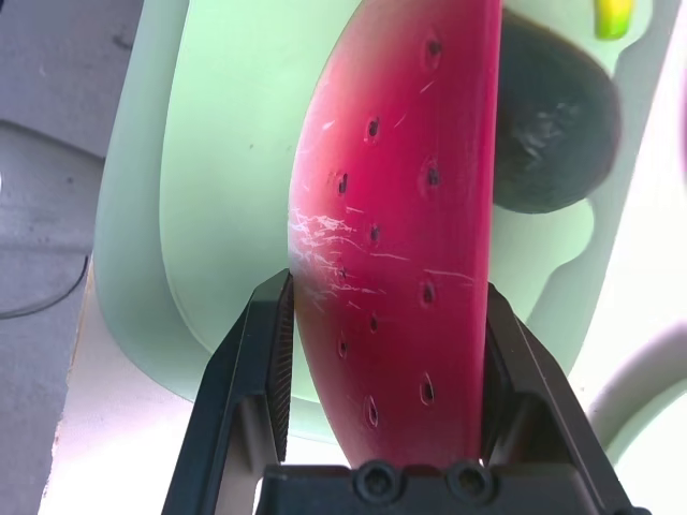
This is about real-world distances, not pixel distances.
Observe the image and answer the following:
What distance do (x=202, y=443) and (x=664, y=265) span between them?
199mm

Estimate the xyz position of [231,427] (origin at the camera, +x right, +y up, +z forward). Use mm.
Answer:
(-21, -33, 82)

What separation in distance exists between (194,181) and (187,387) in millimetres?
85

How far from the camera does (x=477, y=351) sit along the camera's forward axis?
0.286ft

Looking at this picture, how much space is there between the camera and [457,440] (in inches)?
3.58

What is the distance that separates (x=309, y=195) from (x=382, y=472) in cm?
8.2

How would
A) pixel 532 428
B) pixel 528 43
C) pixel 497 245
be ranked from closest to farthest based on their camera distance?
pixel 532 428 → pixel 528 43 → pixel 497 245

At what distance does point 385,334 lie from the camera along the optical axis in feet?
0.338

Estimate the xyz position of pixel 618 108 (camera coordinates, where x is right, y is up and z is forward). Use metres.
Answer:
(0.090, 0.048, 0.134)

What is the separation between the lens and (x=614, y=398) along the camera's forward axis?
0.600 ft

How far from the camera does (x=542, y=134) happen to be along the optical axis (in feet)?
0.431

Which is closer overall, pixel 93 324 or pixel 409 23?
pixel 409 23

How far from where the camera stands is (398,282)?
97 mm

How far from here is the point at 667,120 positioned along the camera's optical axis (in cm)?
18.2

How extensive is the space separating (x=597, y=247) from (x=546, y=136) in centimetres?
7.6

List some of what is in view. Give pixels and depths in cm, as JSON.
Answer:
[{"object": "watermelon wedge", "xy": [397, 215], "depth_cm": 9.6}]

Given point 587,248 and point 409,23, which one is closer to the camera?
point 409,23

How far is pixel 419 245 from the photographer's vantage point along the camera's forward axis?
0.091 m
